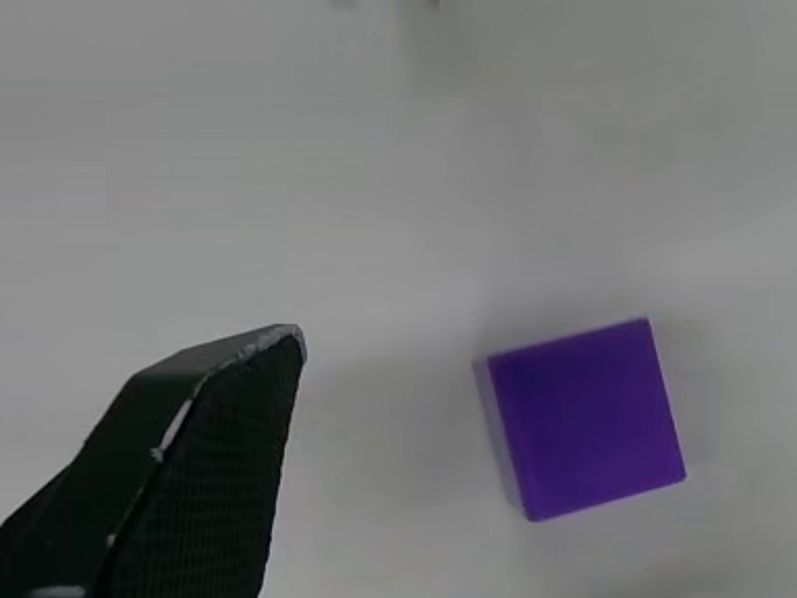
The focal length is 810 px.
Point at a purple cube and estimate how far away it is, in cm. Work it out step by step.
Position in the image: (584, 430)
Endpoints: (561, 338), (601, 501)
Apparent size = √((601 − 561)² + (501 − 338)²) = 168 px
True size ≈ 2.8 cm
Depth = focal length × true size ÷ apparent size = 810 × 2.8 ÷ 168 = 13.5 cm
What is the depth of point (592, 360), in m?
0.138
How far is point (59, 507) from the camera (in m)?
0.061
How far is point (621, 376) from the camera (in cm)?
13.7
